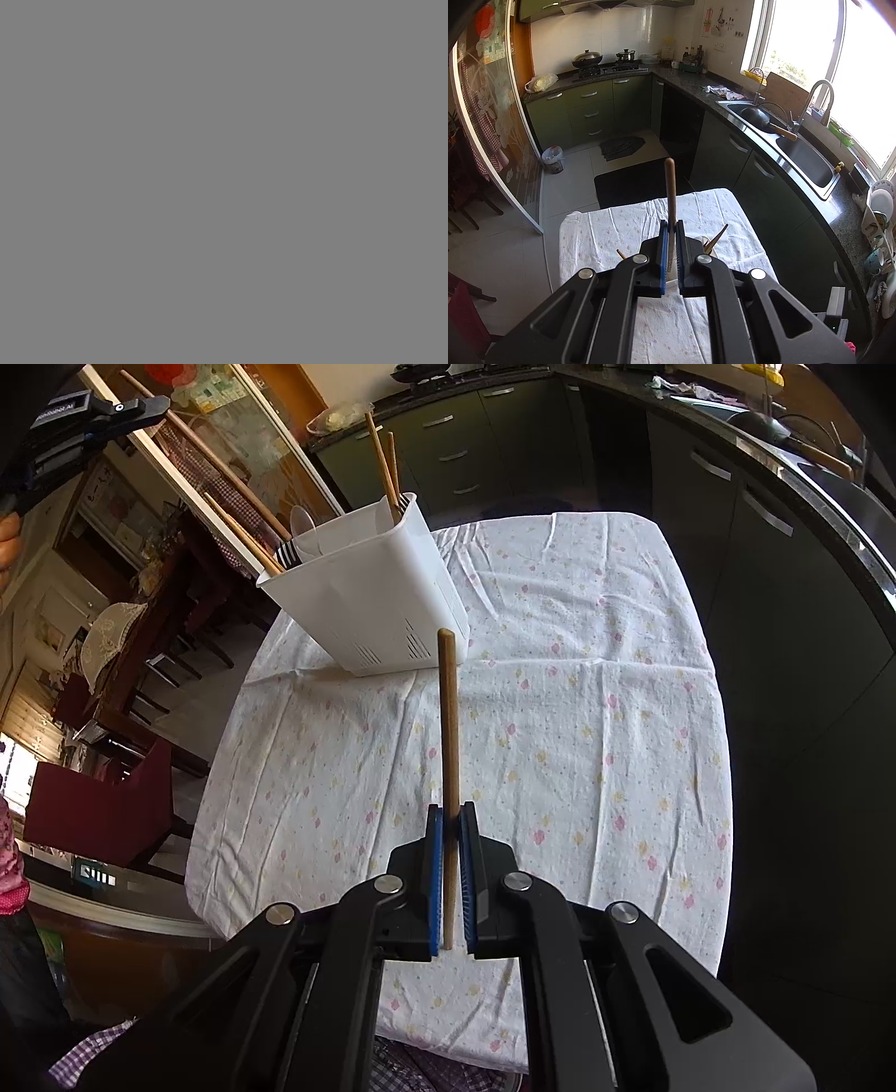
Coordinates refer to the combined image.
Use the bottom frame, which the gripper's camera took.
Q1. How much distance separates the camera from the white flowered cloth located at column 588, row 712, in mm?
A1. about 263 millimetres

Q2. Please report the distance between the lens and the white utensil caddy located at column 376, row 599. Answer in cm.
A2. about 25.2 centimetres

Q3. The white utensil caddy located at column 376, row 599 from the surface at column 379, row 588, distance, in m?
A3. about 0.015 metres

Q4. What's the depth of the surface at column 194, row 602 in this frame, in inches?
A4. about 83.3 inches

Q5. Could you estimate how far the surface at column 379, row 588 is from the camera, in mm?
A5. about 239 millimetres

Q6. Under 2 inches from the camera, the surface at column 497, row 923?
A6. nope

